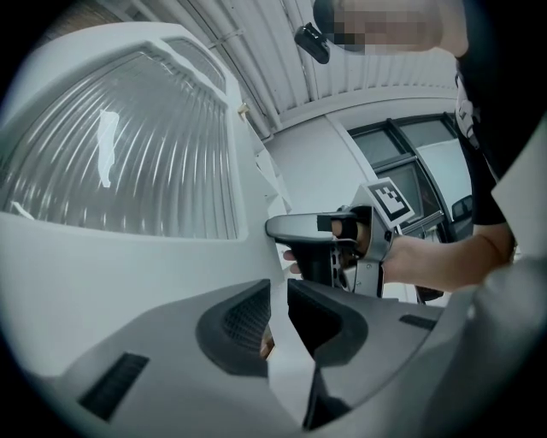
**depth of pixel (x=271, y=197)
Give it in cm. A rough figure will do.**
61 centimetres

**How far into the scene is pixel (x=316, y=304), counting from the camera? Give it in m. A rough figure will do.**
0.07 metres

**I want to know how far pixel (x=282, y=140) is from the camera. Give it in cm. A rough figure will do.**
141 centimetres

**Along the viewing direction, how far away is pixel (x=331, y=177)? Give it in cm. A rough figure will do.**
114 centimetres

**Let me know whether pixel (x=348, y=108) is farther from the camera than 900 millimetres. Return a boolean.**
true

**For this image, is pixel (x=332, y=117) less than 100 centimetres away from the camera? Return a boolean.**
false

